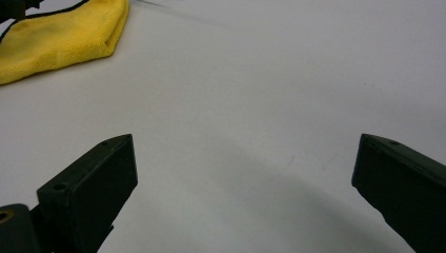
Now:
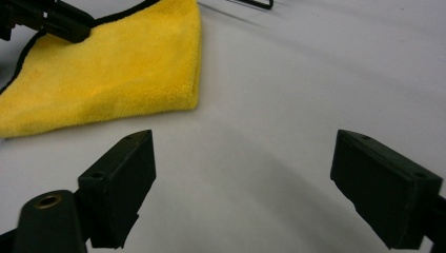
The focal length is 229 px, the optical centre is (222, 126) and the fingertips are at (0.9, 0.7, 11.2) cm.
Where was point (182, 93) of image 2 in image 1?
[97, 42]
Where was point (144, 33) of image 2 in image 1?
[85, 16]
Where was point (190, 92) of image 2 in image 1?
[104, 43]
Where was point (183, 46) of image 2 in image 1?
[106, 18]
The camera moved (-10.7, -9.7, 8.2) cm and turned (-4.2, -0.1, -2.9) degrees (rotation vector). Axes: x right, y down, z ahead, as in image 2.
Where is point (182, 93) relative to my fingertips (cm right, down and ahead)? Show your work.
Same point in image 1: (97, 42)
Lens distortion: small
Without the rotation = (97, 42) rotated by (4.2, 0.1, 2.9) degrees = (99, 16)
Disparity in x = 99 - 182 = -83 px
Pixels from centre = 99 - 222 = -123 px
Depth = (focal length * move right - pixels from centre * move ahead) / disparity = (229 * (-10.7) - (-123) * 8.2) / (-83) = (-2450.3 - (-1008.6)) / (-83) = -1441.7 / (-83) = 17.4 cm
Right of the camera = (x - centre x) * depth / focal length = (182 - 222) * 17.4 / 229 = -3.0 cm
Down from the camera = (y - centre y) * depth / focal length = (93 - 126) * 17.4 / 229 = -2.5 cm
From the fingertips = (right, down, depth) - fingertips = (-3.0, -2.5, 17.4) - (0.9, 0.7, 11.2) = (-3.9, -3.2, 6.2) cm
Between the fingers? no
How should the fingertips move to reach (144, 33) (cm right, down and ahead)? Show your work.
Same point in image 1: (85, 16)
Lens distortion: small
Without the rotation = (85, 16) rotated by (4.2, 0.1, 2.9) degrees = (86, -13)
Disparity in x = 86 - 144 = -58 px
Pixels from centre = 86 - 222 = -136 px
Depth = (focal length * move right - pixels from centre * move ahead) / disparity = (229 * (-10.7) - (-136) * 8.2) / (-58) = (-2450.3 - (-1115.2)) / (-58) = -1335.1 / (-58) = 23.0 cm
Right of the camera = (x - centre x) * depth / focal length = (144 - 222) * 23.0 / 229 = -7.8 cm
Down from the camera = (y - centre y) * depth / focal length = (33 - 126) * 23.0 / 229 = -9.3 cm
From the fingertips = (right, down, depth) - fingertips = (-7.8, -9.3, 23.0) - (0.9, 0.7, 11.2) = (-8.7, -10.0, 11.8) cm
Between the fingers? no
